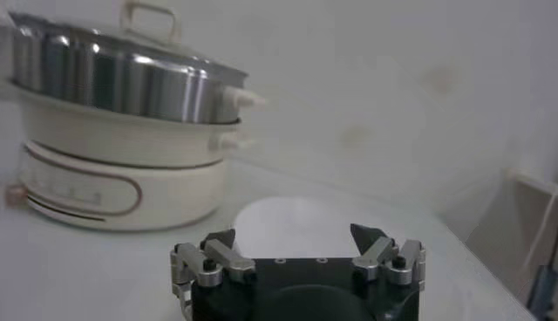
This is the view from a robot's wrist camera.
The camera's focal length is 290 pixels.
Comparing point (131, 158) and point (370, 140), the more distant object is point (370, 140).
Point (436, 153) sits 703 mm from the camera.
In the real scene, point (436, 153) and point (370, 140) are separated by 161 mm, point to point.
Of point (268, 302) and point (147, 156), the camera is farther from point (147, 156).
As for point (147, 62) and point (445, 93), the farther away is point (445, 93).
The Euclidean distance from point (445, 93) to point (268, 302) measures 713 mm.
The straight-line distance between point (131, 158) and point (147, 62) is 108 mm.
